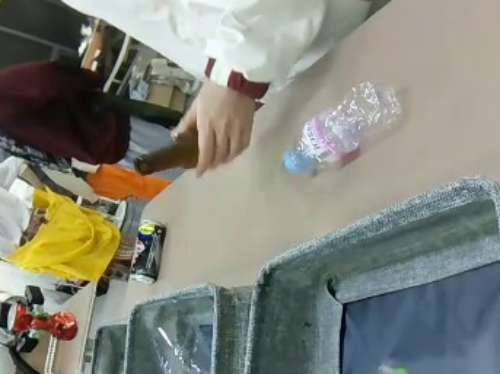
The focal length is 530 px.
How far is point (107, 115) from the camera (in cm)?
232.0
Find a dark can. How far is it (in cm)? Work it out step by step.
Location: (152, 232)
Endpoints: (142, 281), (154, 222)
Span in the image = sqrt((154 - 142)^2 + (281 - 222)^2) = 60 px
True span ≈ 12.9 cm
Depth = focal length * true span / span in the image = 530 * 12.9 / 60 = 114.0 cm
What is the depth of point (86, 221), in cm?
278.1
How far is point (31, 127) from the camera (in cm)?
222.1
